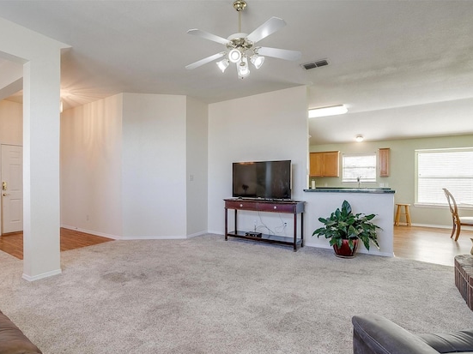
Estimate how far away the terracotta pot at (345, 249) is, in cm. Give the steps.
Edge pixels: (332, 246), (357, 246)
Real size: about 38.6 cm
Size in the image = 357 - 332 = 25 px
Focal length: about 260 px
Distance from the camera = focal length * real size / size in the image = 260 * 38.6 / 25 = 401.4 cm
